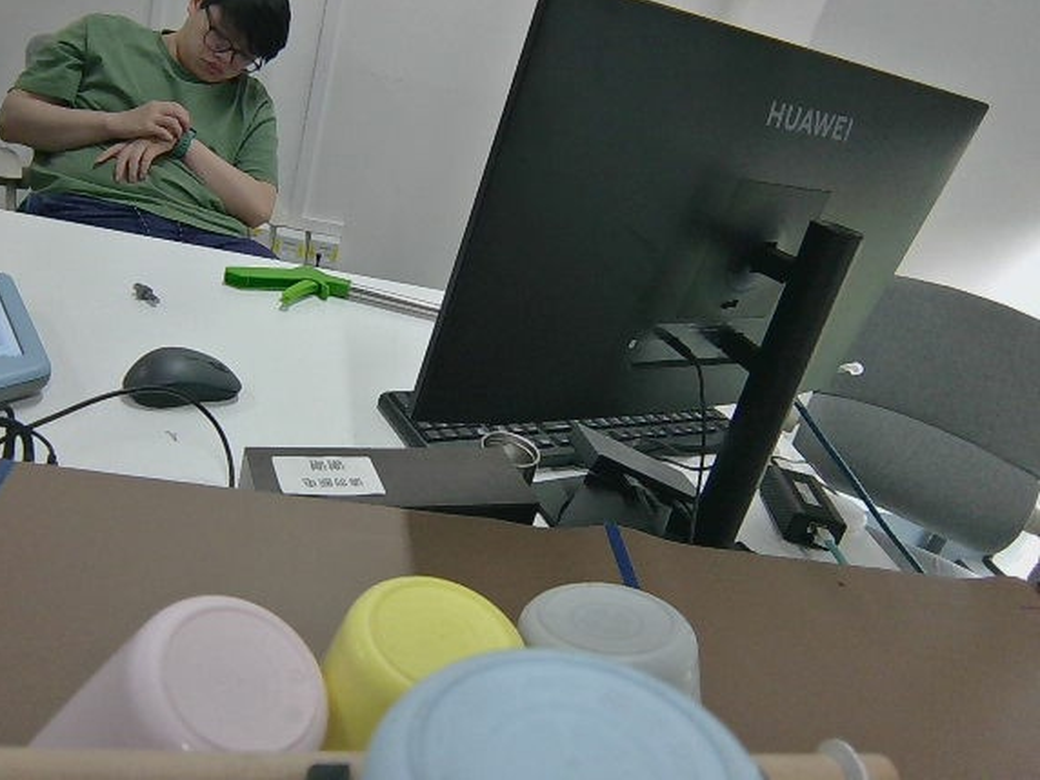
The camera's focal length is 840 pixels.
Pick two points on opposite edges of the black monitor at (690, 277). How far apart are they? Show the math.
Real size ≈ 31.4 cm
Edges: (647, 412), (767, 38)
Size in the image = √((767 − 647)² + (412 − 38)²) = 393 px
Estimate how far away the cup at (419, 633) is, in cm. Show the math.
Real size ≈ 5.6 cm
Edges: (327, 693), (480, 594)
Size in the image = √((480 − 327)² + (693 − 594)²) = 182 px
Distance from the camera = focal length × real size / size in the image = 840 × 5.6 / 182 = 25.8 cm
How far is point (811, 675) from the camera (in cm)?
51.8
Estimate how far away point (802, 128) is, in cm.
63.9
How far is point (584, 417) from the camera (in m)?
0.696
